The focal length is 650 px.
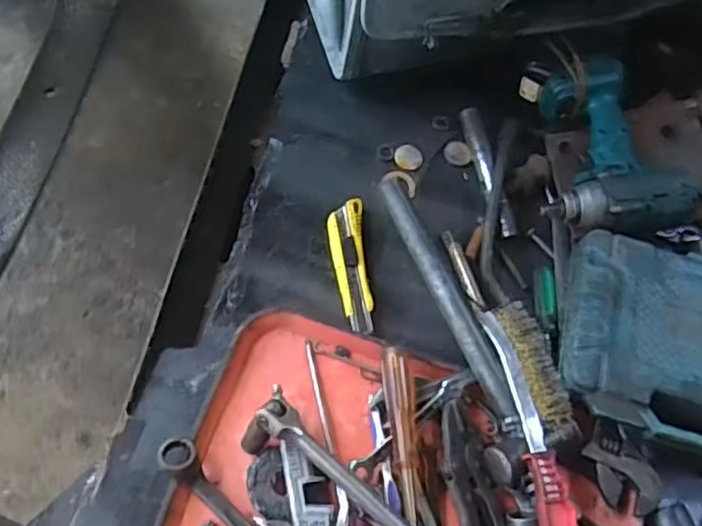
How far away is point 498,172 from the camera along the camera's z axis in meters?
0.721

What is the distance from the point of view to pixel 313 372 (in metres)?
0.623

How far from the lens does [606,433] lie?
616mm

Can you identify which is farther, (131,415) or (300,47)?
(300,47)

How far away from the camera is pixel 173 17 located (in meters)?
1.511

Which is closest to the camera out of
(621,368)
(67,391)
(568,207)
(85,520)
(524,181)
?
(85,520)

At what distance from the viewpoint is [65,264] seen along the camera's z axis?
1332 mm

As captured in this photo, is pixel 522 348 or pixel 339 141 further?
pixel 339 141

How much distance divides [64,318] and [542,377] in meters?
1.023

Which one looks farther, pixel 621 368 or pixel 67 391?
pixel 67 391

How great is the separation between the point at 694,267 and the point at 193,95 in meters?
1.069

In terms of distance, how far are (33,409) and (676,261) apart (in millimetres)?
1116

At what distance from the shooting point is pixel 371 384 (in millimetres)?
632

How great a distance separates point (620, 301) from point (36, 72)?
701mm

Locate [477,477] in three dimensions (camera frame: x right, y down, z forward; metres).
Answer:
(0.110, 0.187, 0.570)

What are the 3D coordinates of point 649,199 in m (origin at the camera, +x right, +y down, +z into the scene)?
(0.294, -0.063, 0.645)

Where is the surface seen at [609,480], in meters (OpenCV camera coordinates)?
(0.234, 0.197, 0.592)

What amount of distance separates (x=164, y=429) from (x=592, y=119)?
54.7 cm

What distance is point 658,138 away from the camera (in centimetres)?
73.9

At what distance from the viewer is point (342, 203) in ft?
2.295

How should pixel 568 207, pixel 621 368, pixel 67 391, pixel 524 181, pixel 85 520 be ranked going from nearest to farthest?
pixel 85 520 < pixel 621 368 < pixel 568 207 < pixel 524 181 < pixel 67 391

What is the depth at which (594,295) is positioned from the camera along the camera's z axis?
619mm

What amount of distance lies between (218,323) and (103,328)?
75.6cm
